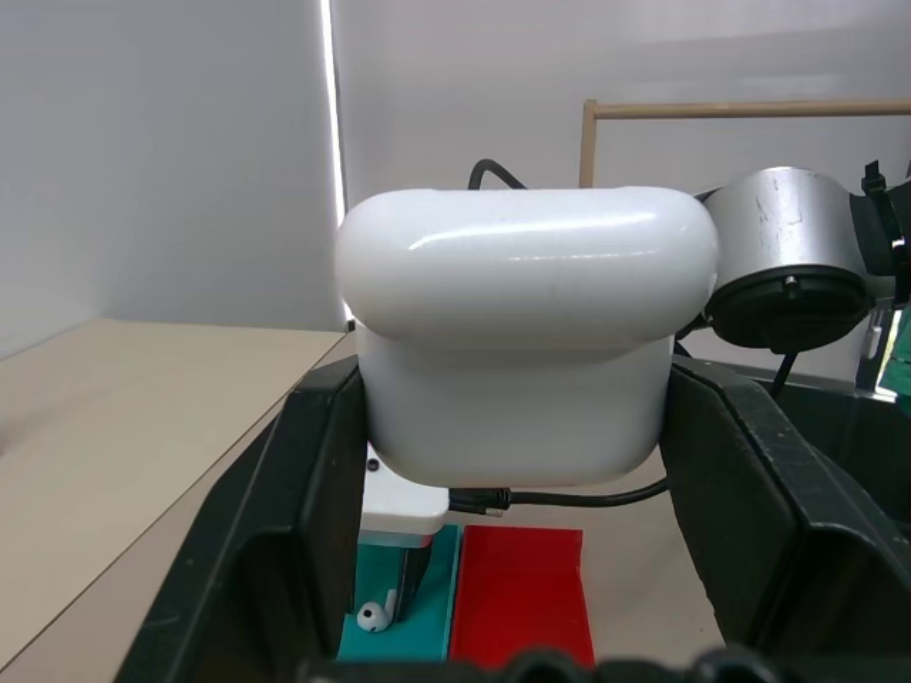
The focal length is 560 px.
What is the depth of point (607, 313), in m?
0.074
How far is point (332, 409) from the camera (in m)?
0.078
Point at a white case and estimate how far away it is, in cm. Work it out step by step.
Pixel: (520, 342)
Edge pixels: (357, 339), (672, 335)
Apparent size = √((672 - 357)² + (339 - 335)²) = 315 px
True size ≈ 4.6 cm
Distance from the camera = focal length × true size / apparent size = 560 × 4.6 / 315 = 8.2 cm
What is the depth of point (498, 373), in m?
0.086
